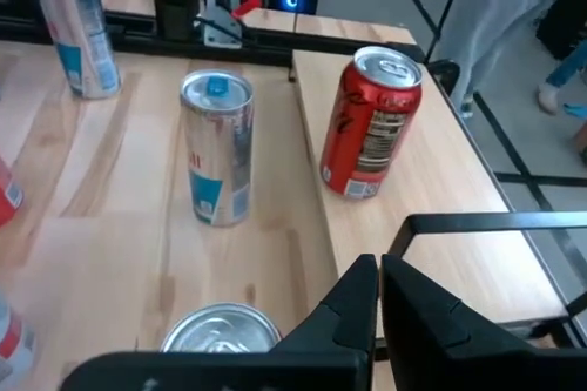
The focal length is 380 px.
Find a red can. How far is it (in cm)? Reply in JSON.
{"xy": [378, 99], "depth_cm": 27.5}
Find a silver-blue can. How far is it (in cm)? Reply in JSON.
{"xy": [75, 21], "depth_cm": 37.2}
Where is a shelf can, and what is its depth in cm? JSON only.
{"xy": [5, 338], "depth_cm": 22.5}
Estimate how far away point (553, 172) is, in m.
2.019
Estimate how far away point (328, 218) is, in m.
0.337
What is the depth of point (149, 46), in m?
0.507
